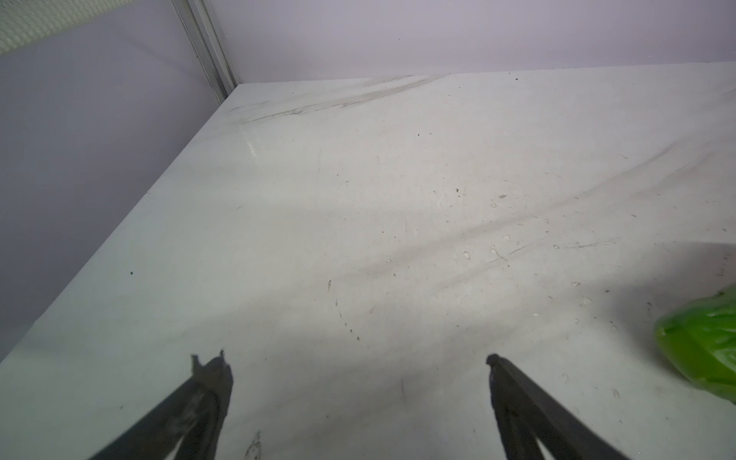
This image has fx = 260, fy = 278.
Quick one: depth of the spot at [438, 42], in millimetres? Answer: 360 millimetres.
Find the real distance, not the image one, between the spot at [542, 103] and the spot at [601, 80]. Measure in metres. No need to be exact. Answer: 0.09 metres.
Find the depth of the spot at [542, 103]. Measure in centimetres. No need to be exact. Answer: 29 centimetres.
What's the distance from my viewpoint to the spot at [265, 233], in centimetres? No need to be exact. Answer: 21 centimetres.
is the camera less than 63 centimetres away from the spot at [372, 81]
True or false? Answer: True.
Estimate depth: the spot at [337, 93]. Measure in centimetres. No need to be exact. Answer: 35 centimetres.
